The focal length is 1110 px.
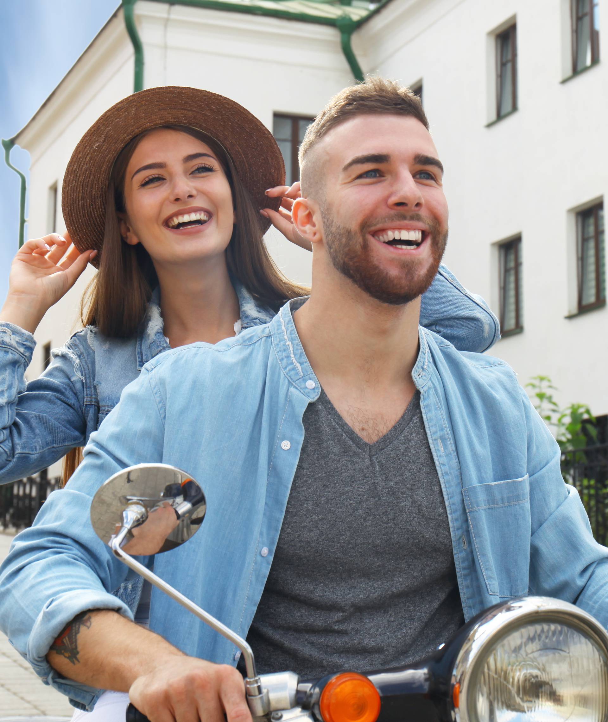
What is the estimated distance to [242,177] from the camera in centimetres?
406

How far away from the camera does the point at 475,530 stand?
2.46 m

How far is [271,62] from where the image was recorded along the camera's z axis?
2097 cm

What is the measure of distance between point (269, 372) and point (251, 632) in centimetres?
59

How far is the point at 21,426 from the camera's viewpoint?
3.54m

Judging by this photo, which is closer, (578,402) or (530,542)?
(530,542)

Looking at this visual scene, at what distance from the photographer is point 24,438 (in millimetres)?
3529

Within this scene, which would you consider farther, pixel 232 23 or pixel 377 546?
pixel 232 23

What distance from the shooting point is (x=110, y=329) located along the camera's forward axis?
145 inches

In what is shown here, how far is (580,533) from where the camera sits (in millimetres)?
2520

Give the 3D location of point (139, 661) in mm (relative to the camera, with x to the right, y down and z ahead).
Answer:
(-271, 495, 1834)

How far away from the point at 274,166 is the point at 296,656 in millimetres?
2222

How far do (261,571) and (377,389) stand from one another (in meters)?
0.53

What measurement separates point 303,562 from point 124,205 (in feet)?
6.29

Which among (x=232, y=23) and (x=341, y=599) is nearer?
(x=341, y=599)

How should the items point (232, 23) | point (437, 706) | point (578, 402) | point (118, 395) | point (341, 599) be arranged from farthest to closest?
point (232, 23), point (578, 402), point (118, 395), point (341, 599), point (437, 706)

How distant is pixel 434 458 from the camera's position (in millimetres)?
2492

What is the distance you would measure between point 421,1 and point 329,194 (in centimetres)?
1806

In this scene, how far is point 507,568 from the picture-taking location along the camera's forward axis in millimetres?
2508

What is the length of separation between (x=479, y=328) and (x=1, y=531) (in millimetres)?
22628

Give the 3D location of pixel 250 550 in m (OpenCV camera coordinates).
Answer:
(-0.11, 0.40, 2.36)

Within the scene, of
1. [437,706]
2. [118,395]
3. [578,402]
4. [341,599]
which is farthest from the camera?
[578,402]

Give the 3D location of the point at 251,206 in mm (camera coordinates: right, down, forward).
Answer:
(-186, -553, 3982)
